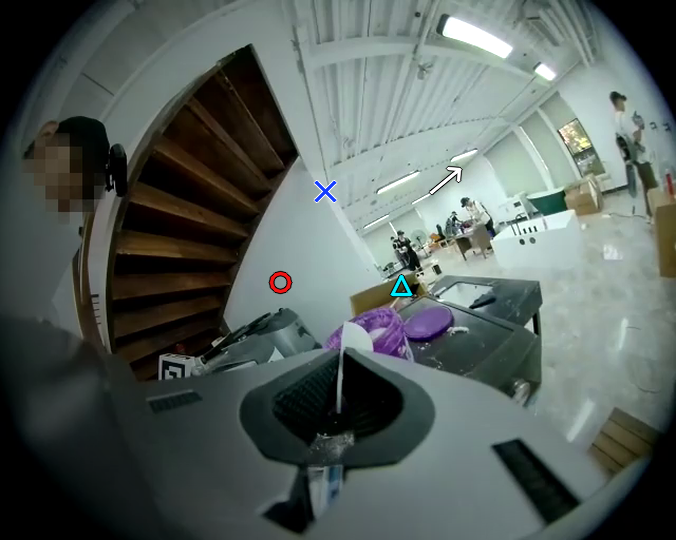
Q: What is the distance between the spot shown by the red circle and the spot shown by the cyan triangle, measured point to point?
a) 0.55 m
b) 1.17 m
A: b
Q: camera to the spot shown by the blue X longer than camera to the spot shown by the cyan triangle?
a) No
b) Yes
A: b
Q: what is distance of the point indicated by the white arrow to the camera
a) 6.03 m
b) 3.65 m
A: b
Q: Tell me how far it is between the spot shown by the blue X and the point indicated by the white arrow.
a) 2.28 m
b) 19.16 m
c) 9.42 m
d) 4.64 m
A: d
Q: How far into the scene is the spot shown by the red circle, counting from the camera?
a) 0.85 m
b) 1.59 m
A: b
